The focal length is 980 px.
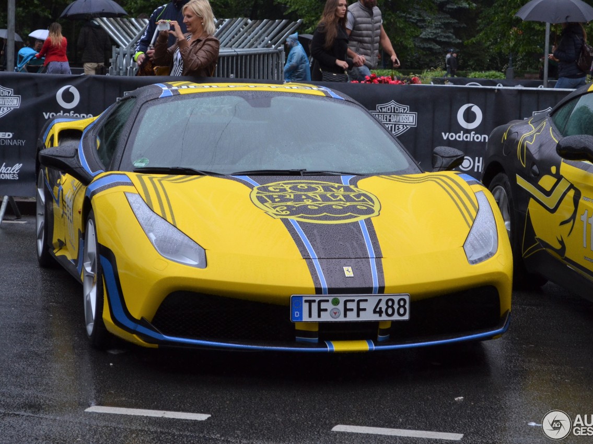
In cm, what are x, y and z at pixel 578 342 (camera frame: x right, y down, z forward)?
(154, 66, 538)

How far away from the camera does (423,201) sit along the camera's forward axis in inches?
192

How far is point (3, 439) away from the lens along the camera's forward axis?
3584 millimetres

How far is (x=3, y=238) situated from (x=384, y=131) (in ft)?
13.0

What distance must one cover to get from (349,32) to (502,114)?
9.40ft

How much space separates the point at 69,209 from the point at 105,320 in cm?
134

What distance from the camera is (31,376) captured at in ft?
14.5

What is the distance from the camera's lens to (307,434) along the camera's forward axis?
3.70 m

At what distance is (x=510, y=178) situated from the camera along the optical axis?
6.65m

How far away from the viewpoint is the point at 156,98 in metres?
5.74

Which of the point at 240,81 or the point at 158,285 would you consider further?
the point at 240,81

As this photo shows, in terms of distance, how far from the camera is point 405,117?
9.65m

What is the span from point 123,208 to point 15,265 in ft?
9.40

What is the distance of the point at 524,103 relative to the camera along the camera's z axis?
9.58 metres

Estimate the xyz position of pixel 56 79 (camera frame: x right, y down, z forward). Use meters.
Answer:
(-2.30, -1.37, 9.37)

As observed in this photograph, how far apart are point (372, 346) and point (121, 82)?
590 cm

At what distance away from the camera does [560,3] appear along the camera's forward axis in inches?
611

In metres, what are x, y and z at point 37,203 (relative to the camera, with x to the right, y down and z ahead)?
(-1.94, -0.14, 7.32)

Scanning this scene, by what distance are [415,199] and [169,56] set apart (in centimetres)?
570

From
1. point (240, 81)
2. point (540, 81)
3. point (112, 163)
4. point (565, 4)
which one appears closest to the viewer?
point (112, 163)

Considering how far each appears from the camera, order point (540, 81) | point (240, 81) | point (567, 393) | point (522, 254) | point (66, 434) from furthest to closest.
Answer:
point (540, 81)
point (240, 81)
point (522, 254)
point (567, 393)
point (66, 434)

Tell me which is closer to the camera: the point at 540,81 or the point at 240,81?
the point at 240,81

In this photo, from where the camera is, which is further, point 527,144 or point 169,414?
point 527,144
